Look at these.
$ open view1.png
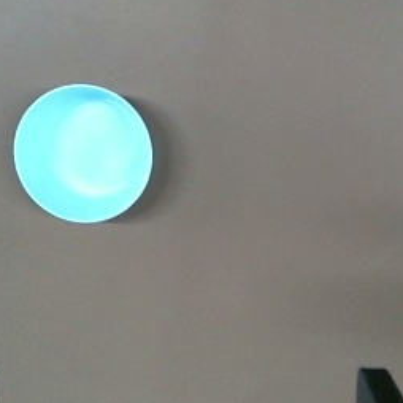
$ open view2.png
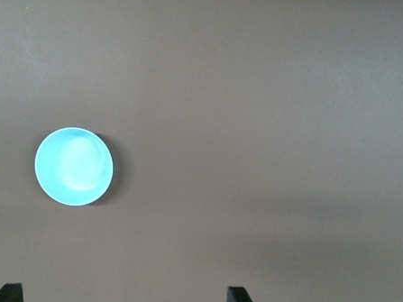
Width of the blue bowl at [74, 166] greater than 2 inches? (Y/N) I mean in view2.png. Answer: Y
